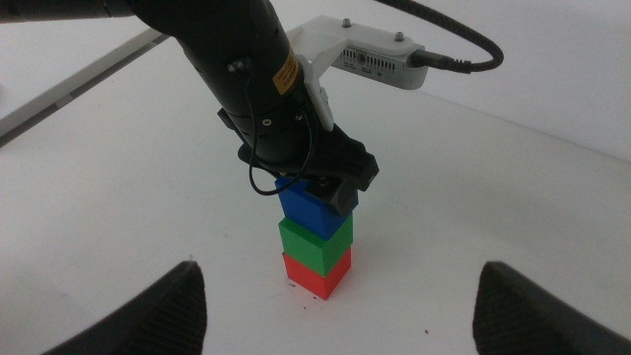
**Question:** left/right distance from the fingertips to the green cube
In centimetres, please. Number only. Positive means right.
**Answer:** -0.5

**Question:** How far past the fingertips, in the pointing direction, is the green cube in centimetres? Number only.
**Answer:** 24.7

